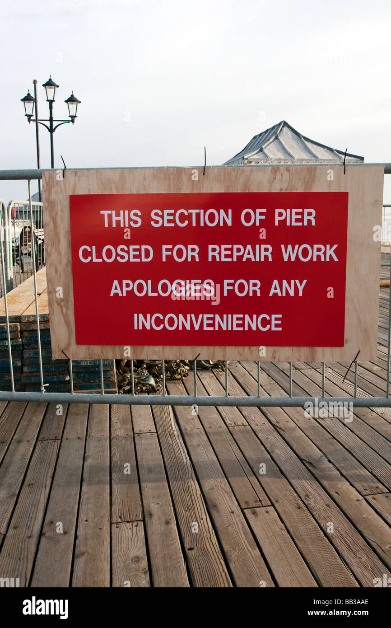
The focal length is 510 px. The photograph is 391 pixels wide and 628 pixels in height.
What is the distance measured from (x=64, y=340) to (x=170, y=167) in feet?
4.58

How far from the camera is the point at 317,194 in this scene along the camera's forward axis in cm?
329

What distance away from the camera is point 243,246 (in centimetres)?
336

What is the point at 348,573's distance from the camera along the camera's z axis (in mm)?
2400

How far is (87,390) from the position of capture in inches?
187

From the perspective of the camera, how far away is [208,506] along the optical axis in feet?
9.84

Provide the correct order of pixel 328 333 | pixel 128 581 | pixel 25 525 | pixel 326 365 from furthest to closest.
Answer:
pixel 326 365 > pixel 328 333 > pixel 25 525 > pixel 128 581

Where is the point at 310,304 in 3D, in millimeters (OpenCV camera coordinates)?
(764, -62, 3420)

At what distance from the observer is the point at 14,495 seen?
10.3 ft

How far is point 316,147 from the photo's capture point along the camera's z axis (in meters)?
22.3

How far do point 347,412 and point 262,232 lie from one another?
195cm

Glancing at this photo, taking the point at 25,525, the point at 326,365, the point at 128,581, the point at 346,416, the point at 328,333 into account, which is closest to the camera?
the point at 128,581

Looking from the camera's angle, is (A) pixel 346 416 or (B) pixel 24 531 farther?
(A) pixel 346 416

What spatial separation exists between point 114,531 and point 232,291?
1.62 m

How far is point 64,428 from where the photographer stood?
4148 mm

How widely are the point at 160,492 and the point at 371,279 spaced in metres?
1.92

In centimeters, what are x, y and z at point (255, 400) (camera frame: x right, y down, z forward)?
(41, 60, 354)

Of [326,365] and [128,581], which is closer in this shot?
[128,581]

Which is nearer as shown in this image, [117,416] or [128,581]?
[128,581]

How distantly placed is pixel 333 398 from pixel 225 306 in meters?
0.95

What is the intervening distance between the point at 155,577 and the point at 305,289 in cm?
194

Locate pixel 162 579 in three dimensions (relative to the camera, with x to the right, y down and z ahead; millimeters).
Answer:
(-152, 1234, 2389)

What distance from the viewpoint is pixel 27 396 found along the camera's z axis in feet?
12.4
